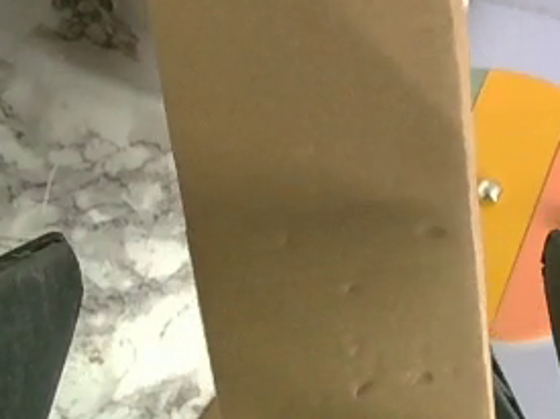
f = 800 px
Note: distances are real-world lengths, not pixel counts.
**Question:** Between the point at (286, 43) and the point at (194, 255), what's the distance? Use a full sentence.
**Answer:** As the crow flies, the point at (286, 43) to the point at (194, 255) is 4.8 centimeters.

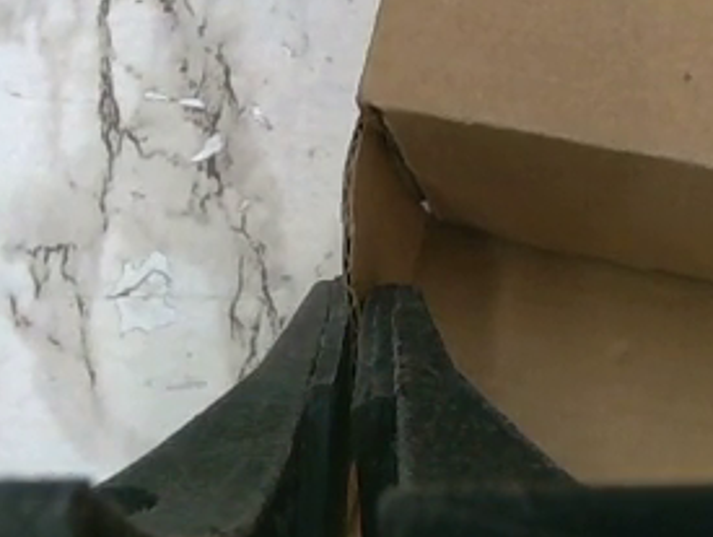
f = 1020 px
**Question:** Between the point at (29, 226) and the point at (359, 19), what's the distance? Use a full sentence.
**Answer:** As the crow flies, the point at (29, 226) to the point at (359, 19) is 7.4 centimeters.

